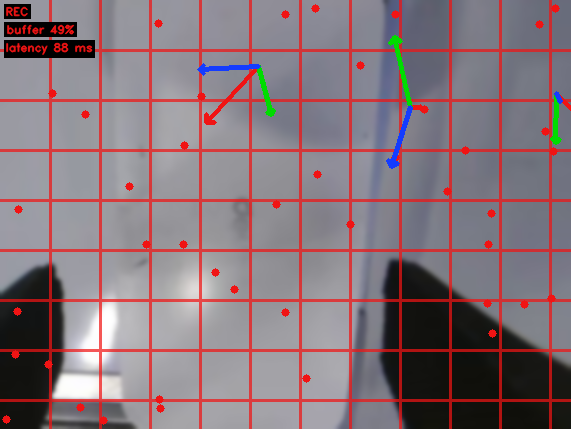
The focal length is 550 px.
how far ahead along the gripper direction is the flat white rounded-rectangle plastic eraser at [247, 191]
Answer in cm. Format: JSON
{"estimate_cm": 1.8}

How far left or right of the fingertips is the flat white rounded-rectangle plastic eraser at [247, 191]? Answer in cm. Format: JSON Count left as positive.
{"left_cm": -0.7}

